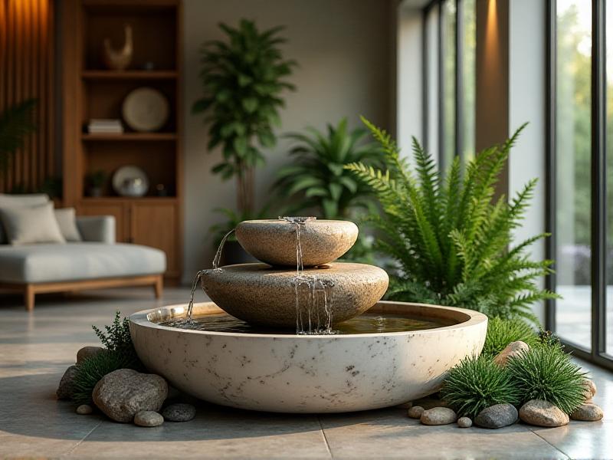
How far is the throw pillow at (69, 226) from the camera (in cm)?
689.8
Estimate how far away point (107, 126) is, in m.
7.879
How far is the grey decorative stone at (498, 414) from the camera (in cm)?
265.8
